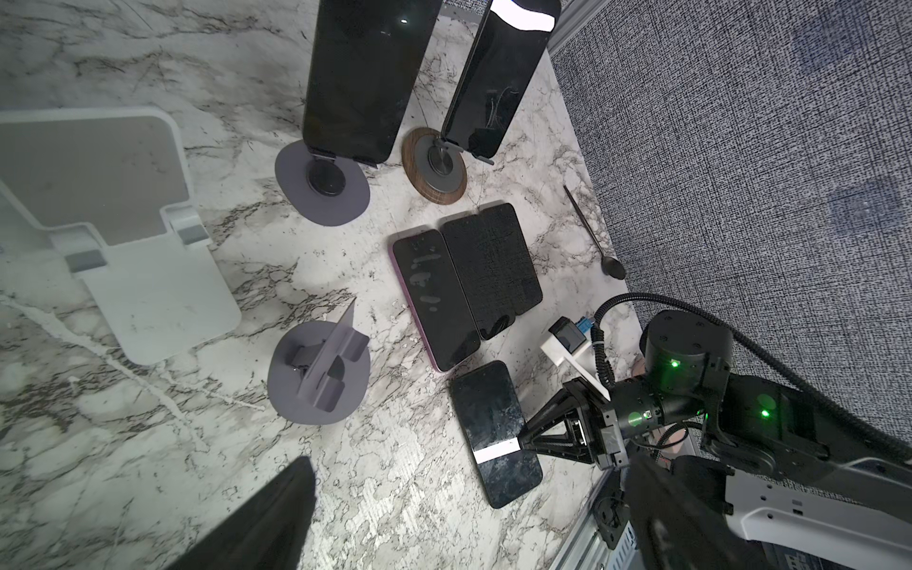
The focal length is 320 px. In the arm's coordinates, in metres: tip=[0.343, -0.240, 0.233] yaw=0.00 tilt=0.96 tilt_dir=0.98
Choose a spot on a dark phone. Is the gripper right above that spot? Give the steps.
Dark phone: pixel (422, 262)
Going straight down, the gripper lands at: (296, 422)
Error right in the picture ≈ 0.107 m
Error up in the picture ≈ 0.152 m
Picture right, in the arm's axes = (cos(yaw), sin(yaw)) = (cos(0.00), sin(0.00)) = (1.000, 0.000)
Picture up, in the arm's axes = (-sin(yaw), cos(yaw)) = (0.000, 1.000)
Move = error right * picture right + error up * picture up = 0.107 * (1.000, 0.000) + 0.152 * (0.000, 1.000) = (0.107, 0.152) m
Goal = tip + move = (0.343, -0.240) + (0.107, 0.152) = (0.450, -0.088) m
Distance to move = sqrt(0.107^2 + 0.152^2) = 0.186 m
Lined up (within 0.02 m)? 0.186 >= 0.02, so no
